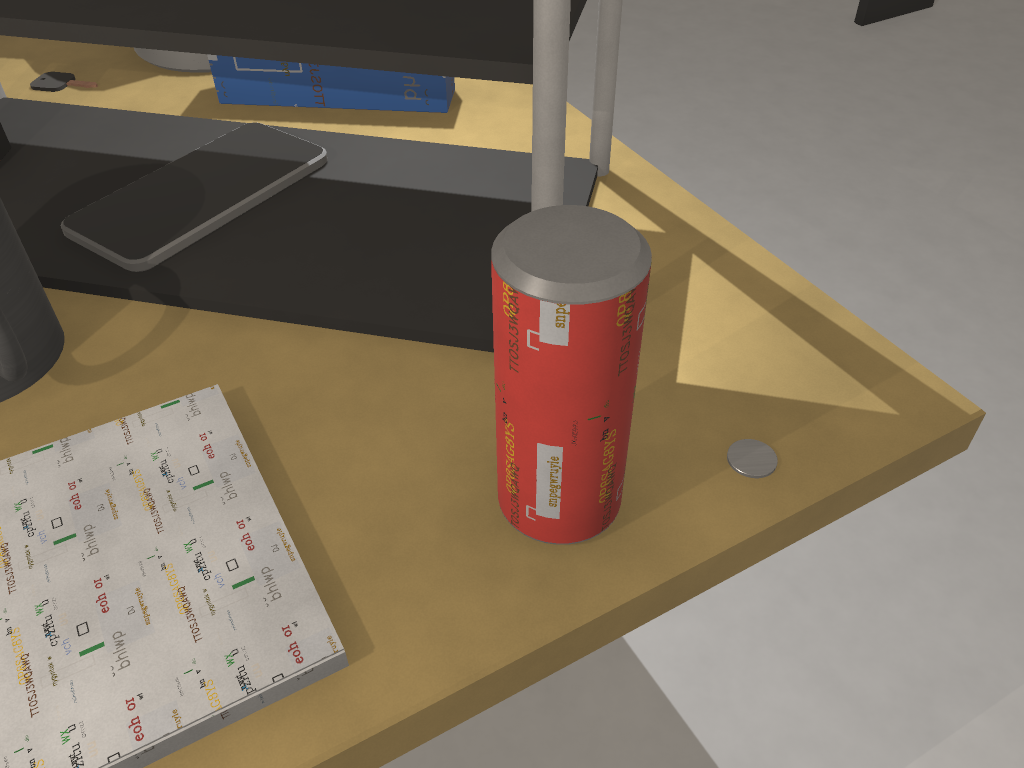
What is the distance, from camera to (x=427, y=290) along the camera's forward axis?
0.474 m

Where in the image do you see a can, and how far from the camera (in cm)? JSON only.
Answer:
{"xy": [566, 367], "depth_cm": 28.9}

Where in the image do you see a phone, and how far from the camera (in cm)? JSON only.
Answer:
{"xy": [192, 196], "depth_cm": 52.9}

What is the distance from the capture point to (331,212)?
0.530 meters

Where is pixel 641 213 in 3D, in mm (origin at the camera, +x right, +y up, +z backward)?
(80, 106, -542)

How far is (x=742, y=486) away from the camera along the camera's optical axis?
15.12 inches

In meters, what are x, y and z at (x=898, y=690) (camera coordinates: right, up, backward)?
(0.464, -0.368, -1.050)

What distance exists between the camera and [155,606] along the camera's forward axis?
33.0 centimetres

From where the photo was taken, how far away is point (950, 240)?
172.8 centimetres

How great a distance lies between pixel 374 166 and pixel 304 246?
9.5 centimetres

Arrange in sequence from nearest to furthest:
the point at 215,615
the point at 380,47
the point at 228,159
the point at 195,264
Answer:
the point at 215,615, the point at 380,47, the point at 195,264, the point at 228,159

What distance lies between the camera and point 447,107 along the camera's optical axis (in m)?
0.637

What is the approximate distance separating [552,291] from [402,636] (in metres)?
0.149

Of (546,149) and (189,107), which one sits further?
(189,107)

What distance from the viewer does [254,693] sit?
305mm

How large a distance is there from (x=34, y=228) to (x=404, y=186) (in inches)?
8.70

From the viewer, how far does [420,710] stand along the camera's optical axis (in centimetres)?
31.3

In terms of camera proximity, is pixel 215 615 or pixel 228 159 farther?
pixel 228 159

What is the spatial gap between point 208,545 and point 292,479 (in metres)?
0.051
